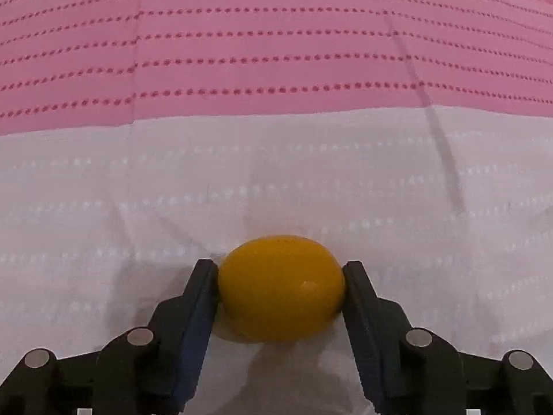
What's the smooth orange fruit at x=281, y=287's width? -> It's about 3.7 cm across.
